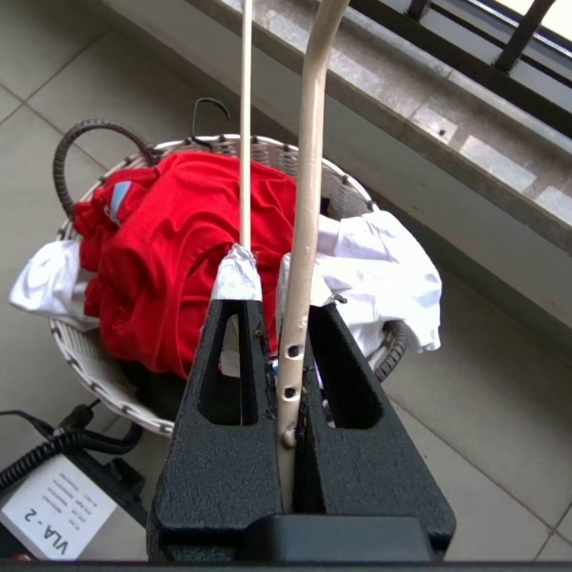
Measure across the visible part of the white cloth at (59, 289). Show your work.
Real span ≈ 8.7 cm
Opposite edges: (50, 317), (77, 240)
Span in pixels = √((77 - 50)² + (317 - 240)²) = 82 px
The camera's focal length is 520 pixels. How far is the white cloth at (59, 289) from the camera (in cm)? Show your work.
Distance from the camera = focal length · real span / span in pixels = 520 · 8.7 / 82 = 55.2 cm
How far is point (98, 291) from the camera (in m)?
0.503
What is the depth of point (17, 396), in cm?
85.4
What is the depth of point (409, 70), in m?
0.671
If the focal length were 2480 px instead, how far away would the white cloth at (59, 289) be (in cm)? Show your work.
Distance from the camera = focal length · real span / span in pixels = 2480 · 8.7 / 82 = 263.1 cm
